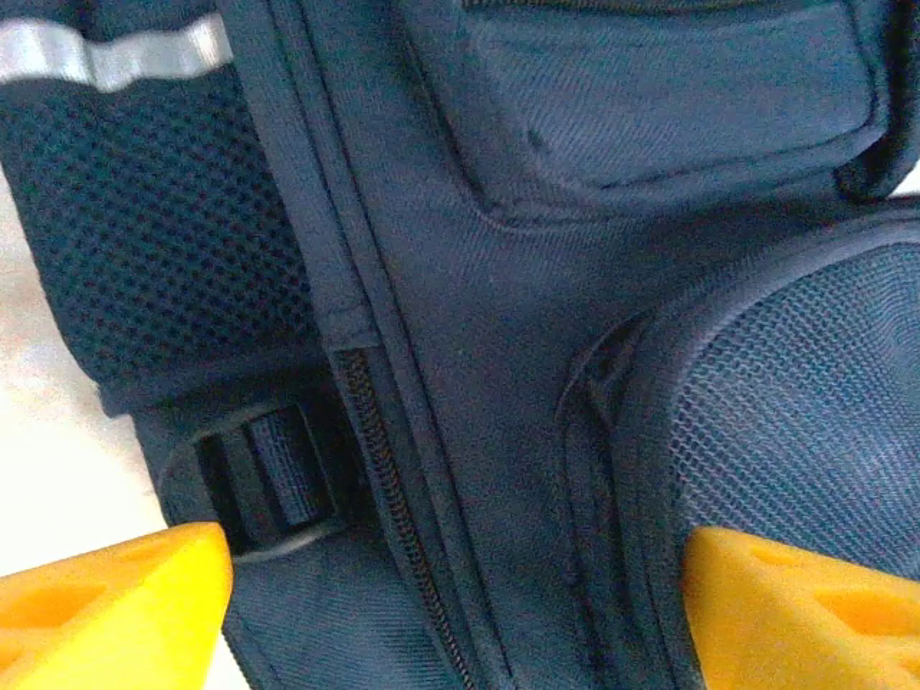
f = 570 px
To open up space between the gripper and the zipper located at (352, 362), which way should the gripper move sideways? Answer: right
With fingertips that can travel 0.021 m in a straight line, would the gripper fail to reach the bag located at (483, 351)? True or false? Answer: true
